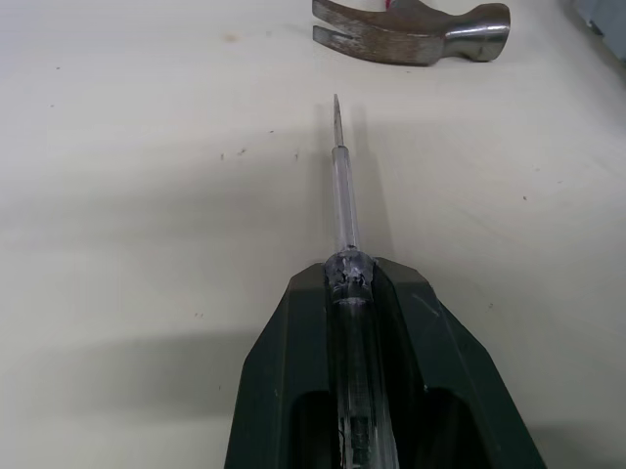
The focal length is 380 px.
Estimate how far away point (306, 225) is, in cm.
10.9
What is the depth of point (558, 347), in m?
0.090
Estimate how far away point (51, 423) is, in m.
0.083
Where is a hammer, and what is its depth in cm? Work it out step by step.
Location: (412, 33)
Edge pixels: (313, 32), (508, 32)
Size in pixels = 508 - 313 = 195 px
Actual size ≈ 7.2 cm
Depth = focal length · actual size / size in pixels = 380 · 7.2 / 195 = 14.0 cm
